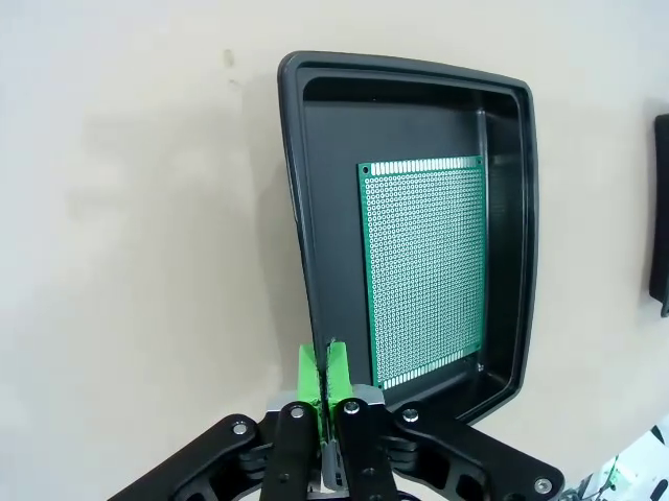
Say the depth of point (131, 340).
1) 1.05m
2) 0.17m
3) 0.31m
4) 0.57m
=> 2
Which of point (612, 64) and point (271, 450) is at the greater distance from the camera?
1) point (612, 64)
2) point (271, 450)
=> 1
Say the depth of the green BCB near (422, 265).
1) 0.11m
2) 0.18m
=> 2
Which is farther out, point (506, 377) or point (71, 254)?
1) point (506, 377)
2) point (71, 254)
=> 1
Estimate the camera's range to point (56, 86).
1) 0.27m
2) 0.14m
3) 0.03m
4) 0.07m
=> 2
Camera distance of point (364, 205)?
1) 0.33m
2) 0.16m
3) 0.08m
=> 2
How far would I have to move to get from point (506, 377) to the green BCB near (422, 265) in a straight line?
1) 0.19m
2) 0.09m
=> 2
